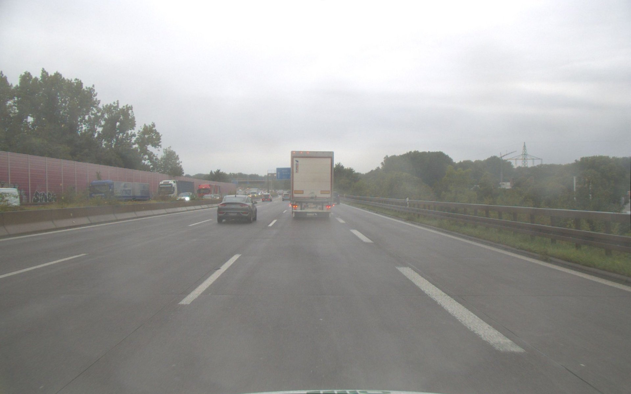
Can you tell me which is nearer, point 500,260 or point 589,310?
point 589,310

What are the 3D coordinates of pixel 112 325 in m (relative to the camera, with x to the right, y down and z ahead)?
(-2.45, 1.48, 6.25)

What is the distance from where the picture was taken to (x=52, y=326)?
6166mm

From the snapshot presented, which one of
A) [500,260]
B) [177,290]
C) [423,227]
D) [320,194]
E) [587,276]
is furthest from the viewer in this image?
[320,194]

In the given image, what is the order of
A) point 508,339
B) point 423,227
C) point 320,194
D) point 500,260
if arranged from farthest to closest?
point 320,194, point 423,227, point 500,260, point 508,339

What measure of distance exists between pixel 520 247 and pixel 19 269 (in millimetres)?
12475

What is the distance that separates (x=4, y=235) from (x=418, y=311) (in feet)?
52.4

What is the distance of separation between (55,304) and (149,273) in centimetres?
300

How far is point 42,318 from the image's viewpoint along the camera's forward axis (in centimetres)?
650

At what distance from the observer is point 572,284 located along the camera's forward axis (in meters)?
9.36

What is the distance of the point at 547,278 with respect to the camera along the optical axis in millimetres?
9873

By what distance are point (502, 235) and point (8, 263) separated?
13.9m

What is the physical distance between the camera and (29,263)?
1196 cm

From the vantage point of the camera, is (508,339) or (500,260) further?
(500,260)

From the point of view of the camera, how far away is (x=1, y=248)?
49.3ft

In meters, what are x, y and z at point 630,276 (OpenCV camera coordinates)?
(5.79, 1.47, 9.92)

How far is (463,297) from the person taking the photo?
8.09 m

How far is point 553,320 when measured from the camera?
6.63 metres

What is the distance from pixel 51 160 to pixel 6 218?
51.4 m

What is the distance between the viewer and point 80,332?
597 cm

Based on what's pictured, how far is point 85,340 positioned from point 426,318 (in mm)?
3981

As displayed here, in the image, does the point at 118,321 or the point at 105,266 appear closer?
the point at 118,321

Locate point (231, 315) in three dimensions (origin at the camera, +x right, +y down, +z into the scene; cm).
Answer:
(-115, 149, 683)
